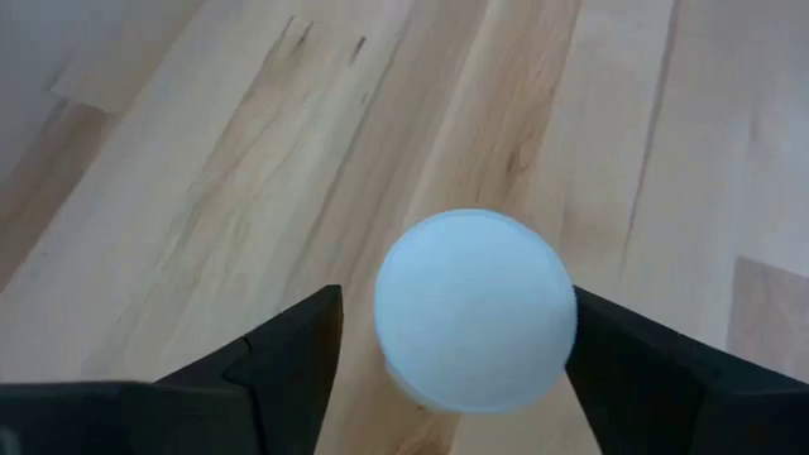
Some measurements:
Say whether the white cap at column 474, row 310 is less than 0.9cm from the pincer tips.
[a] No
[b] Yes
[a] No
